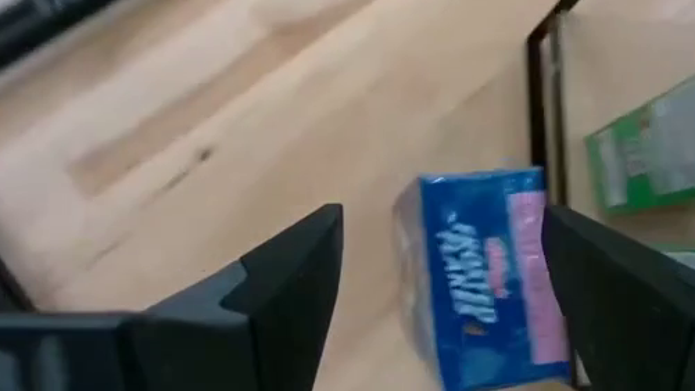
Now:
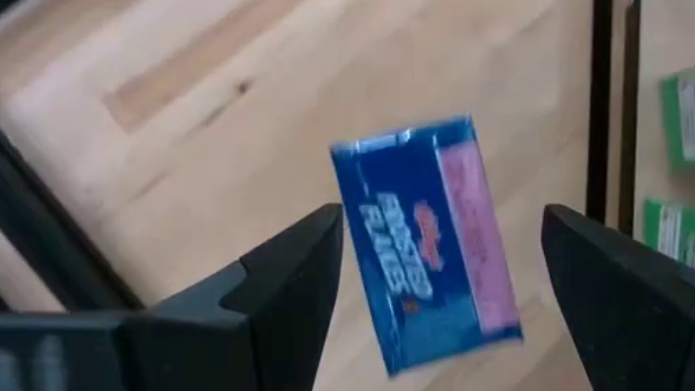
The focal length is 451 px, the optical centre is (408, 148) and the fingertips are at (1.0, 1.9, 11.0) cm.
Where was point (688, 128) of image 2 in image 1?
[610, 177]
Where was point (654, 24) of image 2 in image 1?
[574, 89]
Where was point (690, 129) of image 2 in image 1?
[612, 178]
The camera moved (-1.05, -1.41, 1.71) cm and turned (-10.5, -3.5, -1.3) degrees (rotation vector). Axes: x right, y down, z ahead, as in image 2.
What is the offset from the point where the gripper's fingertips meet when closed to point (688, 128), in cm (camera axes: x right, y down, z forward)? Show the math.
Match in image 1: (610, 177)
Lens distortion: small
With the camera's turn undone = (610, 177) rotated by (10.5, 3.5, 1.3) degrees = (645, 99)
Disparity in x = 645 − 688 = -43 px
Pixels from centre = 645 − 408 = 237 px
Depth = (focal length × move right − pixels from centre × move ahead) ÷ disparity = (451 × (-1.05) − 237 × 1.71) ÷ (-43) = (-473.55 − 405.27) ÷ (-43) = -878.82 ÷ (-43) = 20.4 cm
Right of the camera = (x − centre x) × depth ÷ focal length = (688 − 408) × 20.4 ÷ 451 = 12.7 cm
Down from the camera = (y − centre y) × depth ÷ focal length = (128 − 148) × 20.4 ÷ 451 = -0.9 cm
From the fingertips = (right, down, depth) − fingertips = (12.7, -0.9, 20.4) − (1.0, 1.9, 11.0) = (11.7, -2.8, 9.4) cm
Is that point where the fingertips would close? no
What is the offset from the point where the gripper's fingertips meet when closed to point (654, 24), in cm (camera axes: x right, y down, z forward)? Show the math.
Match in image 1: (574, 89)
Lens distortion: small
With the camera's turn undone = (574, 89) rotated by (10.5, 3.5, 1.3) degrees = (616, 4)
Disparity in x = 616 − 654 = -38 px
Pixels from centre = 616 − 408 = 208 px
Depth = (focal length × move right − pixels from centre × move ahead) ÷ disparity = (451 × (-1.05) − 208 × 1.71) ÷ (-38) = (-473.55 − 355.68) ÷ (-38) = -829.23 ÷ (-38) = 21.8 cm
Right of the camera ≈ 12.0 cm
Down from the camera ≈ -6.1 cm
From the fingertips = (right, down, depth) − fingertips = (12.0, -6.1, 21.8) − (1.0, 1.9, 11.0) = (11.0, -8.0, 10.8) cm
Is that point where the fingertips would close? no
